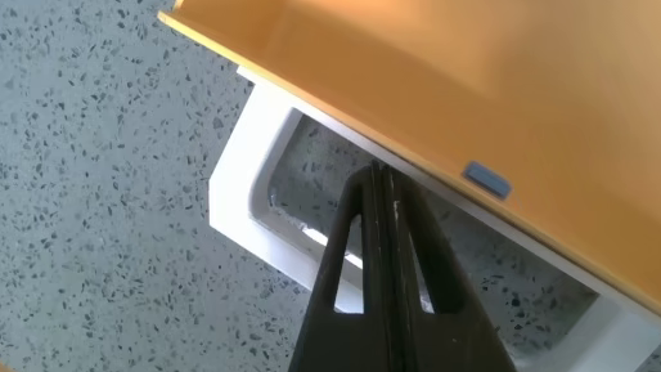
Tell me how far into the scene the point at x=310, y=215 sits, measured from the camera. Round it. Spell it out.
Eighteen centimetres
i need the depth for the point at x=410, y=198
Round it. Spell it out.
Eleven centimetres
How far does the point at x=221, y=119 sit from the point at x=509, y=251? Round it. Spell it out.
Thirteen centimetres
